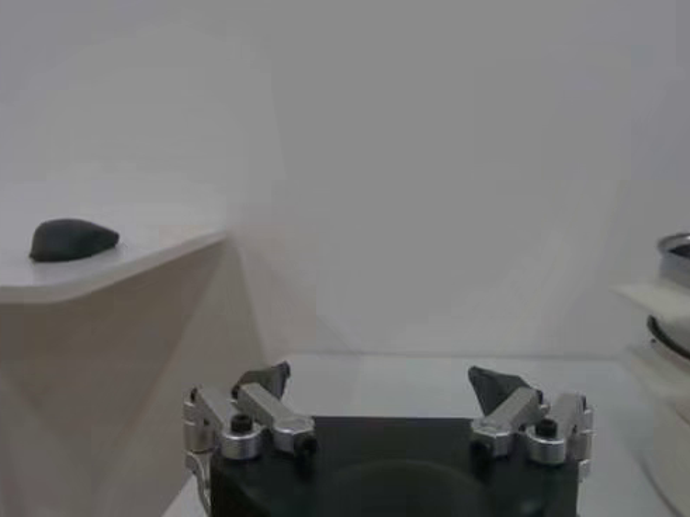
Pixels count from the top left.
range to the surface at 65,420 (centimeters) ... 84
depth at the surface at 163,124 (centimeters) ... 68
viewer distance to the surface at 37,104 (centimeters) ... 70
